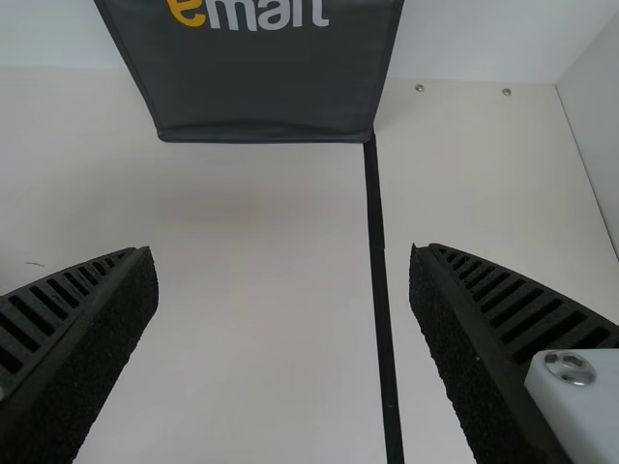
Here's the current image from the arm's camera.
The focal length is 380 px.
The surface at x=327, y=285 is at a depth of 44.6cm.
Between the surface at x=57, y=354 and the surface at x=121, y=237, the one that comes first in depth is the surface at x=57, y=354.
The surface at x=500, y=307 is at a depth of 8.2cm.
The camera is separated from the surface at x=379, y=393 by 39.8cm.
